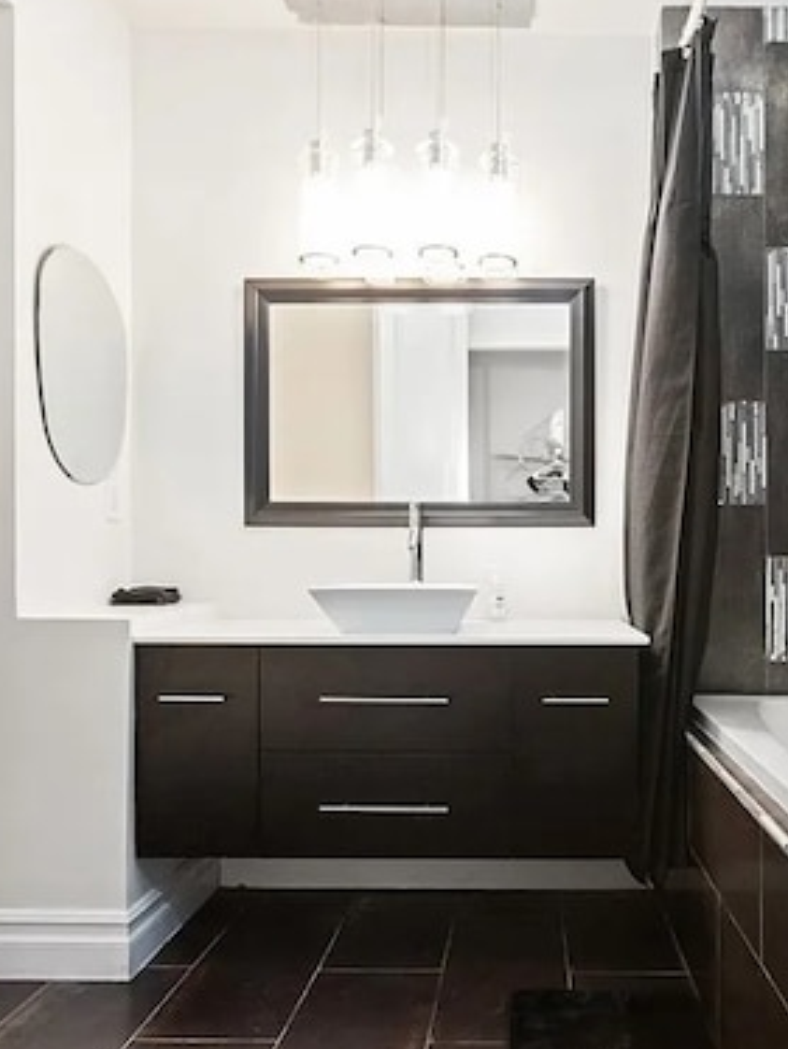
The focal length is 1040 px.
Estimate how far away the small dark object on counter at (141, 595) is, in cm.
276.4
